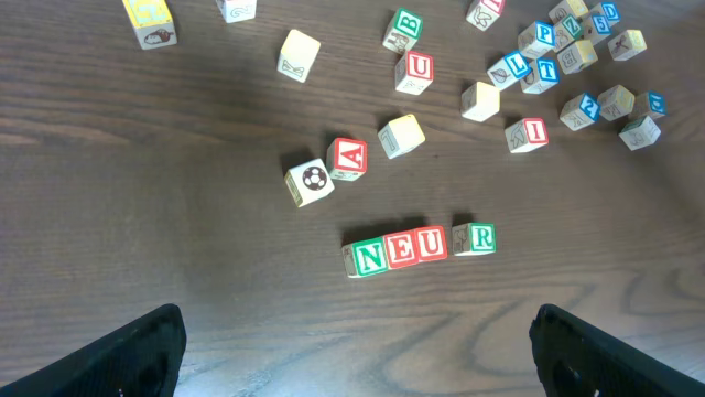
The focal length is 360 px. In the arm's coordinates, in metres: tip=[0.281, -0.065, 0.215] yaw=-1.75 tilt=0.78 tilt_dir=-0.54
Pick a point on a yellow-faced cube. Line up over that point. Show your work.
Yellow-faced cube: pixel (480, 95)
Going straight down, the gripper lands at: (264, 303)
Error right in the image ~ 0.207 m
Error up in the image ~ 0.217 m
Image right, in the arm's axes = (cos(yaw), sin(yaw)) = (cos(-1.75), sin(-1.75)) = (-0.178, -0.984)
Image up, in the arm's axes = (-sin(yaw), cos(yaw)) = (0.984, -0.178)
Move = error right * image right + error up * image up = 0.207 * (-0.178, -0.984) + 0.217 * (0.984, -0.178) = (0.177, -0.242) m
Target = tip + move = (0.281, -0.065) + (0.177, -0.242) = (0.458, -0.307) m
Distance to move = sqrt(0.177**2 + (-0.242)**2) = 0.300 m
Lined up already (within 0.02 m)? 0.300 >= 0.02, so no
